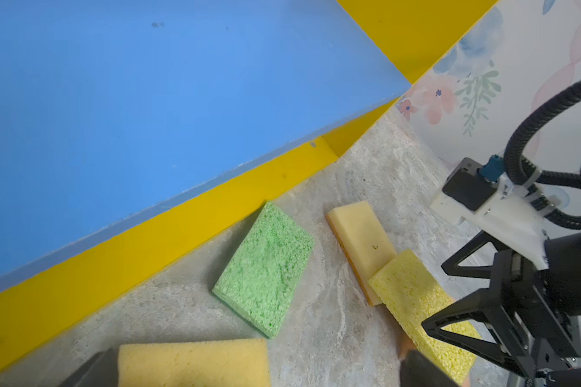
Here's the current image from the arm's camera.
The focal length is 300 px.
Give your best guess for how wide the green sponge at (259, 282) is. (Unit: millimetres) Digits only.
68
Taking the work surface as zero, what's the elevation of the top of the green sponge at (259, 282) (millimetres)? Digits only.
20
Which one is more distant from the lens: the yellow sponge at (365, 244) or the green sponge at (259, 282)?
yellow sponge
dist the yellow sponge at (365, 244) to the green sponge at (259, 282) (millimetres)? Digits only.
161
